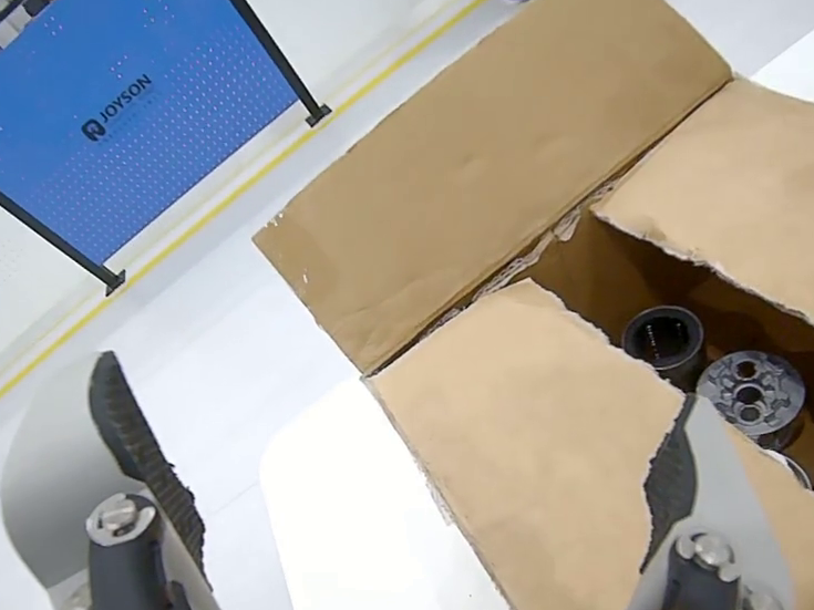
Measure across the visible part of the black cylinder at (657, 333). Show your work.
True span ~ 5.2 cm
Edges: (632, 318), (703, 361)
Span in the image = sqrt((703 - 632)**2 + (361 - 318)**2) = 83 px
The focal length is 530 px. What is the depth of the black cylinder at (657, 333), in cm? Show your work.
Depth = focal length * true span / span in the image = 530 * 5.2 / 83 = 33.2 cm
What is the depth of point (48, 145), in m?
2.480
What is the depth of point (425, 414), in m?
0.298
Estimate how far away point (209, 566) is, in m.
1.489
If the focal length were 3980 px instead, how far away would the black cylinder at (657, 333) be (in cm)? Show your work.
Depth = focal length * true span / span in the image = 3980 * 5.2 / 83 = 249.3 cm
